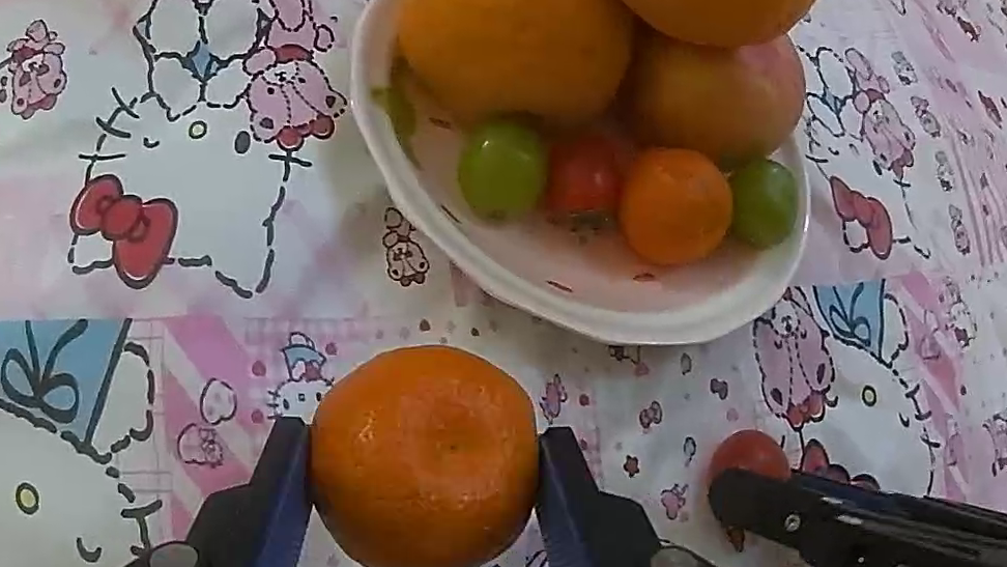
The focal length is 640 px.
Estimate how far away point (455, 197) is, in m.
0.22
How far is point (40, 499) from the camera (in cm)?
16.2
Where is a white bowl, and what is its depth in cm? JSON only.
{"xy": [581, 281], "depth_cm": 22.2}
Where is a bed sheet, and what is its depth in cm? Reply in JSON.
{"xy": [109, 234], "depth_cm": 19.3}
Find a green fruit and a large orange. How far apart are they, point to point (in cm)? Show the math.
Green fruit: at (507, 159), depth ~ 21.2 cm
Large orange: at (426, 440), depth ~ 10.8 cm
Gap across the image ~ 7.4 cm
Depth gap = 21.2 - 10.8 = 10.4 cm
Straight-line distance = sqrt(gap across the image**2 + depth gap**2) = sqrt(7.4**2 + 10.4**2) = 12.8 cm
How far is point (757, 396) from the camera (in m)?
0.23
